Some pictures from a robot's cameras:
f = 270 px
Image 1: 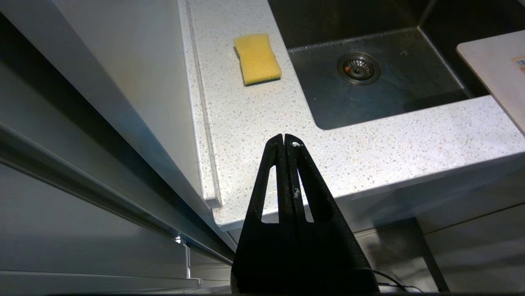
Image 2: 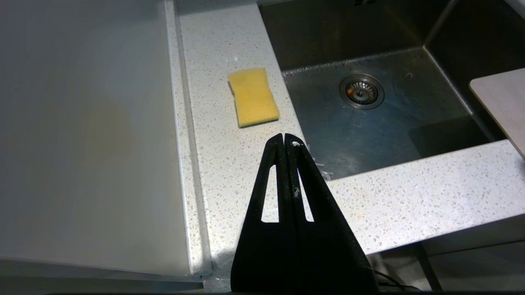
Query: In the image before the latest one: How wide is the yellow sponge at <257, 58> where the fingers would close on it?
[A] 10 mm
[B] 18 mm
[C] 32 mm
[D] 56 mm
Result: [D]
